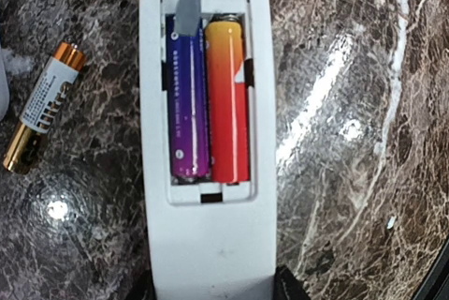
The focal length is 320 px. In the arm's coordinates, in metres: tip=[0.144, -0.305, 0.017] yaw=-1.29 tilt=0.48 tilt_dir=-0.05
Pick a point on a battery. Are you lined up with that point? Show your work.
Battery: at (228, 101)
Spot straight below the gripper: (216, 283)
Error right in the picture ≈ 0.002 m
Error up in the picture ≈ 0.057 m
Picture right, in the arm's axes = (cos(yaw), sin(yaw)) = (cos(-1.29), sin(-1.29)) = (0.277, -0.961)
Picture up, in the arm's axes = (-sin(yaw), cos(yaw)) = (0.961, 0.277)
Move = error right · picture right + error up · picture up = 0.002 · (0.277, -0.961) + 0.057 · (0.961, 0.277) = (0.055, 0.014) m
Target = tip + move = (0.144, -0.305) + (0.055, 0.014) = (0.199, -0.291) m
Length of the move = √(0.055² + 0.014²) = 0.057 m
Lined up (within 0.02 m)? 0.057 ≥ 0.02, so no
